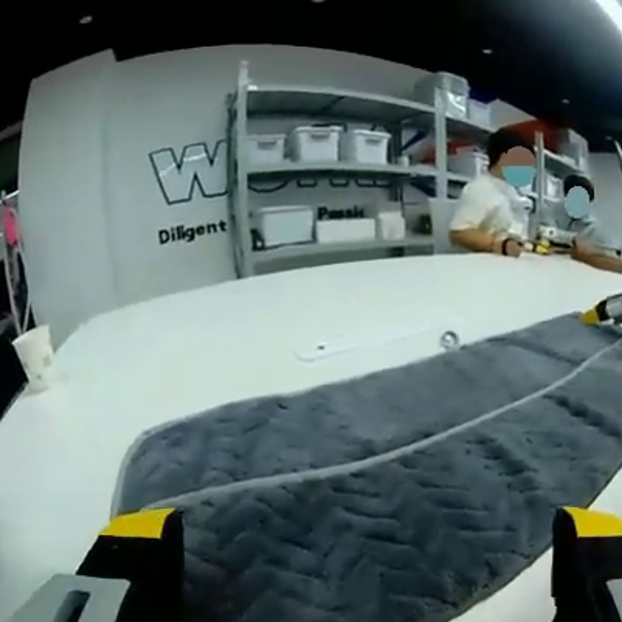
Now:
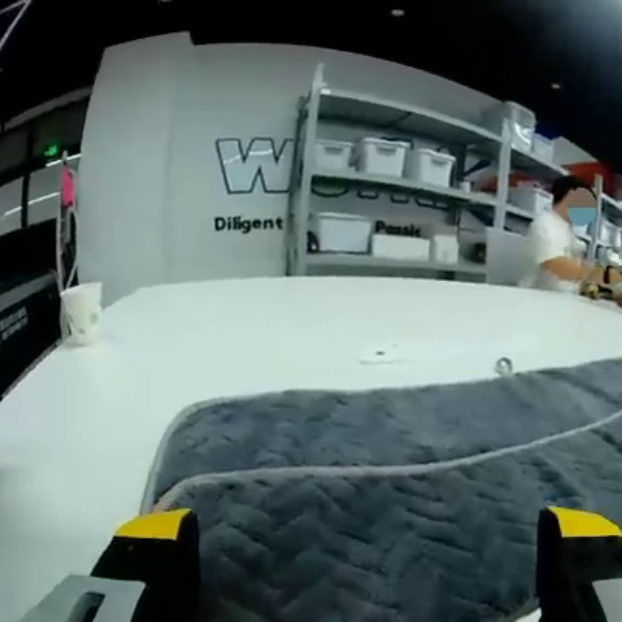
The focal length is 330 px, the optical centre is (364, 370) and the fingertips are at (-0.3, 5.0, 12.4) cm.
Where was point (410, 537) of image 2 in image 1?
[349, 538]
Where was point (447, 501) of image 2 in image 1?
[385, 496]
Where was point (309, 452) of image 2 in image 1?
[252, 463]
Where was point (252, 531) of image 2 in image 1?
[200, 552]
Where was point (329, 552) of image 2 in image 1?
[272, 562]
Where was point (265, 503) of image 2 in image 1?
[210, 524]
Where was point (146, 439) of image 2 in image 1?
[106, 475]
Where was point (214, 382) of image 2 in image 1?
[163, 404]
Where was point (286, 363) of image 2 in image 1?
[230, 374]
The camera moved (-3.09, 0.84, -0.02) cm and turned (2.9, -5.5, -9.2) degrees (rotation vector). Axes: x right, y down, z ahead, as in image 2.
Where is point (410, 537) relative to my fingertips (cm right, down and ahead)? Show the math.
In image 1: (349, 538)
Lens distortion: too large to triangulate
Depth by eye ≈ 15.4 cm
Right of the camera ≈ 2.3 cm
Down from the camera ≈ 8.6 cm
Offset = (right, down, depth) - fingertips = (2.3, 8.6, 15.4) - (-0.3, 5.0, 12.4) = (2.6, 3.6, 3.0) cm
Between the fingers? no
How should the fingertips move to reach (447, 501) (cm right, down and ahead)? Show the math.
In image 1: (385, 496)
Lens distortion: too large to triangulate
Depth by eye ≈ 17.9 cm
Right of the camera ≈ 4.9 cm
Down from the camera ≈ 7.7 cm
Offset = (right, down, depth) - fingertips = (4.9, 7.7, 17.9) - (-0.3, 5.0, 12.4) = (5.2, 2.7, 5.5) cm
Between the fingers? no
